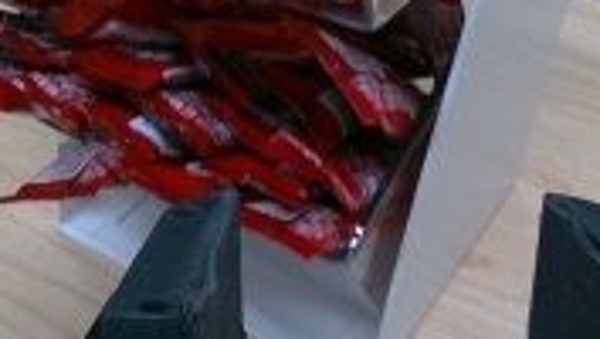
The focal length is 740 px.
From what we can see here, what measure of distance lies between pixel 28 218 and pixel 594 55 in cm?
28.5

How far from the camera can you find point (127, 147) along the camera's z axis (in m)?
0.18

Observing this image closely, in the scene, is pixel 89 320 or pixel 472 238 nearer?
pixel 89 320

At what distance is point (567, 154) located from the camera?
12.69 inches

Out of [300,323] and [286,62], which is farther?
[300,323]

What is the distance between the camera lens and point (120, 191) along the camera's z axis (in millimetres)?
295

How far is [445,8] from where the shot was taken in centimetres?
17.6

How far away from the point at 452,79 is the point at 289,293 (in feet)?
0.37

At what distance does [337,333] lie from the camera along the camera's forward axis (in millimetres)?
246

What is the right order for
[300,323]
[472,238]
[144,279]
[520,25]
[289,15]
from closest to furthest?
[144,279] → [289,15] → [520,25] → [300,323] → [472,238]

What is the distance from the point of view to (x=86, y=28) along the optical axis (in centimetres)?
17.7

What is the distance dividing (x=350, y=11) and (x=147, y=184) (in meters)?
0.06

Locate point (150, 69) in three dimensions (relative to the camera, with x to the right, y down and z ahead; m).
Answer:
(-0.035, -0.024, 0.180)

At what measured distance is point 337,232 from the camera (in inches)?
6.66

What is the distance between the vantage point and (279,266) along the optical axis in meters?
0.27

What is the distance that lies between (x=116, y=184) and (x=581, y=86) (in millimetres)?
266

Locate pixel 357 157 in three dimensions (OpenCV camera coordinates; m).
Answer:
(0.014, -0.003, 0.178)

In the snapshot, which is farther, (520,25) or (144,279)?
(520,25)

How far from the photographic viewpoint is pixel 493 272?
0.883 ft

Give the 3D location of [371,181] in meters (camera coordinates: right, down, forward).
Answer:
(0.017, 0.003, 0.176)

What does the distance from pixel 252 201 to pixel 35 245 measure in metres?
0.14

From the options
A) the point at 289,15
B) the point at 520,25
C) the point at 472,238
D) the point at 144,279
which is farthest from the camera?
the point at 472,238

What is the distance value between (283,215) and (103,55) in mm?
61
